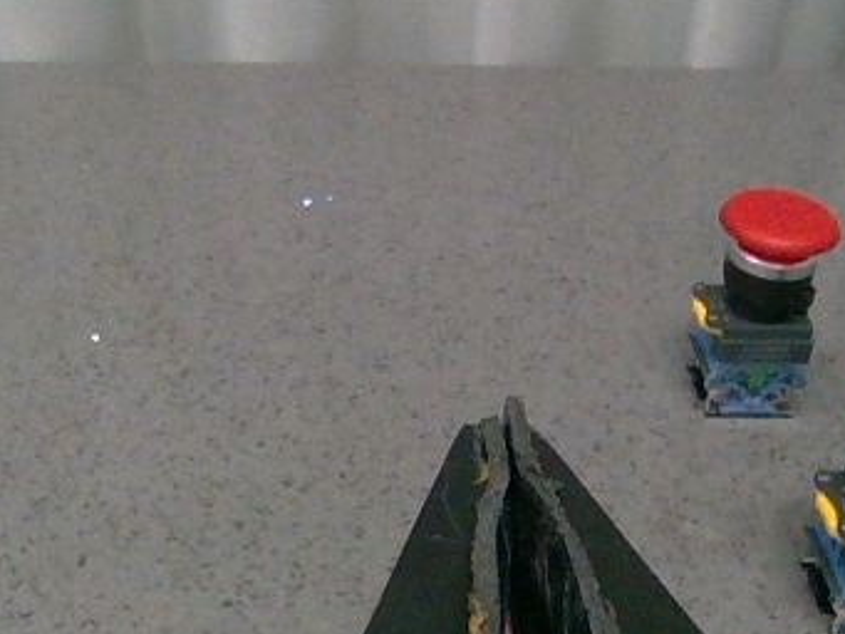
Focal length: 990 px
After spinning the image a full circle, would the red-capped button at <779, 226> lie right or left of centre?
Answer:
Right
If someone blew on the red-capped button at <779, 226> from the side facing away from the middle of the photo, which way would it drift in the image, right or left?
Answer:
Left
